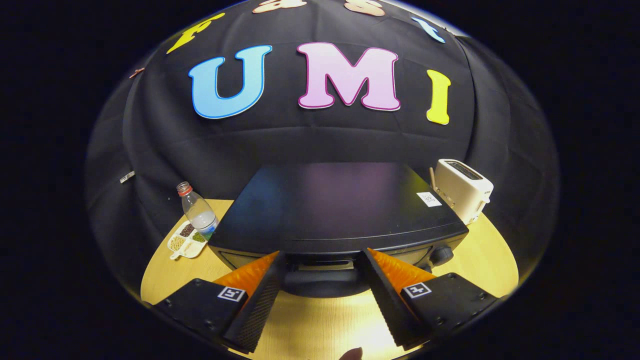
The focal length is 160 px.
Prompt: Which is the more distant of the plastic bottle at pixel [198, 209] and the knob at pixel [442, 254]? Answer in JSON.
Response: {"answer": "plastic bottle"}

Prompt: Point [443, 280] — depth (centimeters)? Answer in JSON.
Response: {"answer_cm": 6.0}

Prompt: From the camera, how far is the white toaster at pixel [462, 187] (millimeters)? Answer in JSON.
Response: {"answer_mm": 347}

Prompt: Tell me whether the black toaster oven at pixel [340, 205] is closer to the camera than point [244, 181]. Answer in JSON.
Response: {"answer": true}

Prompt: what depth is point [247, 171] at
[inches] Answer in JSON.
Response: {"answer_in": 22.0}

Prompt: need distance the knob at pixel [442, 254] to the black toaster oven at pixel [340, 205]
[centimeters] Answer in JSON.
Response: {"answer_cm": 16.4}

